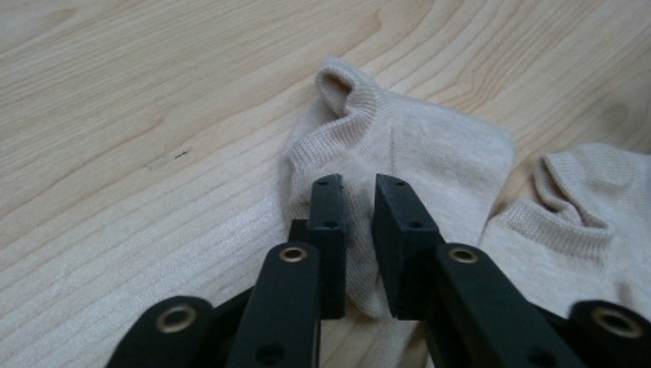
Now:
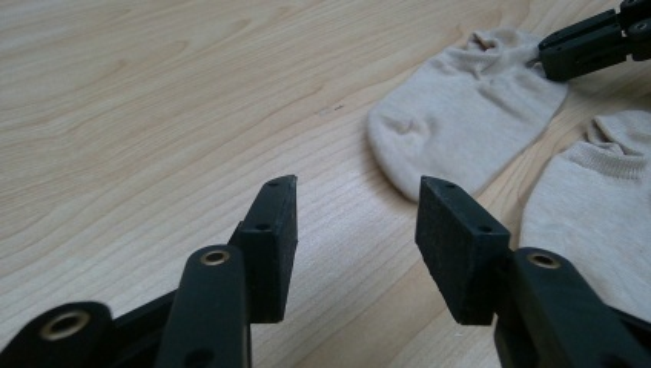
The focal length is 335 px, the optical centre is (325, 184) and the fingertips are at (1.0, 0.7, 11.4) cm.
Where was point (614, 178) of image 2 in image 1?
[568, 257]
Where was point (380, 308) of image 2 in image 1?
out of view
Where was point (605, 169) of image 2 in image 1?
[556, 243]
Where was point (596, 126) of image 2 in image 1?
[546, 169]
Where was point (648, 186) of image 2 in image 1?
[612, 269]
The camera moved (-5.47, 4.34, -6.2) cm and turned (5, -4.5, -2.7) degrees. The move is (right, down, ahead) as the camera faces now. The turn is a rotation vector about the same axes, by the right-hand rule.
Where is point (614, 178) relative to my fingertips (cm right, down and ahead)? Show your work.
In image 1: (568, 257)
Lens distortion: small
Corrected for the turn = (568, 257) rotated by (-5, 4.5, 2.7) degrees = (613, 307)
Shift in y = 307 - 178 = 129 px
Pixels from centre = 307 - 184 = 123 px
Depth = (focal length * move down - pixels from centre * move ahead) / shift = (335 * 4.34 - 123 * (-6.2)) / 129 = (1453.9 - (-762.6)) / 129 = 2216.5 / 129 = 17.2 cm
Right of the camera ≈ 15.1 cm
Down from the camera ≈ -0.3 cm
From the fingertips = (right, down, depth) - fingertips = (15.1, -0.3, 17.2) - (1.0, 0.7, 11.4) = (14.1, -1.0, 5.8) cm
Would the fingertips close on that exact spot? no
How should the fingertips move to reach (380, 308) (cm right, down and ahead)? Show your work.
In image 1: out of view, so can't triangulate
Estimated depth ≈ 13.5 cm
Right of the camera = (x - centre x) * depth / focal length = (380 - 325) * 13.5 / 335 = 2.2 cm
Down from the camera = (y - centre y) * depth / focal length = (308 - 184) * 13.5 / 335 = 5.0 cm
From the fingertips = (right, down, depth) - fingertips = (2.2, 5.0, 13.5) - (1.0, 0.7, 11.4) = (1.2, 4.3, 2.1) cm
Would the fingertips close on that exact spot? no
